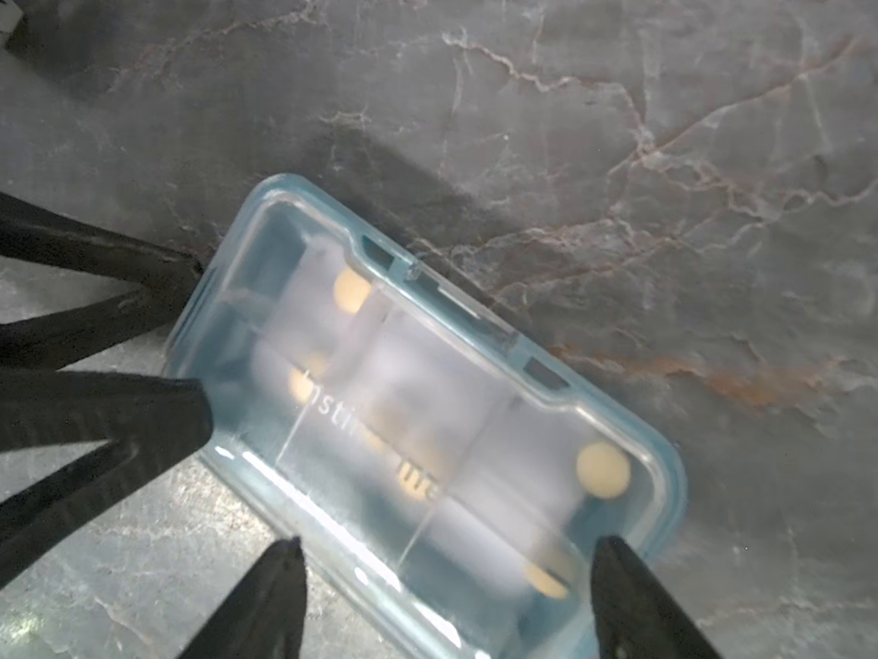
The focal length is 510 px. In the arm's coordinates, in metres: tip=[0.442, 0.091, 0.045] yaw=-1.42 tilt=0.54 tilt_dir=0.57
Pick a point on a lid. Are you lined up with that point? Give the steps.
Lid: at (411, 439)
Where the gripper would land: (471, 513)
Error right in the picture ≈ -0.014 m
Error up in the picture ≈ 0.014 m
Picture right, in the arm's axes = (cos(yaw), sin(yaw)) = (cos(-1.42), sin(-1.42)) = (0.150, -0.989)
Picture up, in the arm's axes = (-sin(yaw), cos(yaw)) = (0.989, 0.150)
Move = error right · picture right + error up · picture up = -0.014 · (0.150, -0.989) + 0.014 · (0.989, 0.150) = (0.012, 0.016) m
New position = tip + move = (0.442, 0.091) + (0.012, 0.016) = (0.454, 0.107) m
Distance to move = √(0.012² + 0.016²) = 0.02000 m
Lined up (within 0.02 m)? 0.02000 ≥ 0.02, so no
